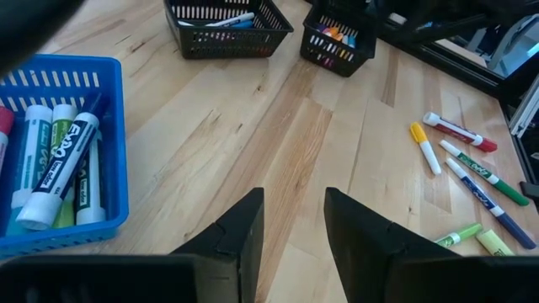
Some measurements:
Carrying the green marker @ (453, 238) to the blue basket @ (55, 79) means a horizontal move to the left in the frame.
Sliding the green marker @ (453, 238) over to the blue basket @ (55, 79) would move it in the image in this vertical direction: up.
